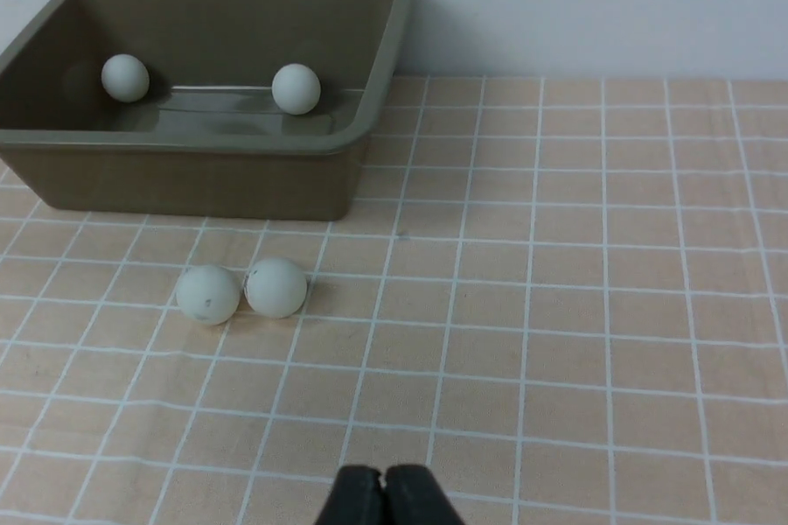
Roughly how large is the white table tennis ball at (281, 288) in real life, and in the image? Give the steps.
Physical size ~ 3.9 cm
Edges: (246, 288), (307, 288)
Size in pixels = 307 - 246 = 61 px
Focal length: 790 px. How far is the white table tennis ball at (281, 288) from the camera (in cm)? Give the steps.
Depth = focal length * physical size / size in pixels = 790 * 3.9 / 61 = 50.5 cm
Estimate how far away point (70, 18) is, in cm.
66.9
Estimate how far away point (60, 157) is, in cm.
55.2
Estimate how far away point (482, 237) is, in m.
0.546
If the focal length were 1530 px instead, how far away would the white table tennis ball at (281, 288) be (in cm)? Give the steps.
Depth = focal length * physical size / size in pixels = 1530 * 3.9 / 61 = 97.8 cm
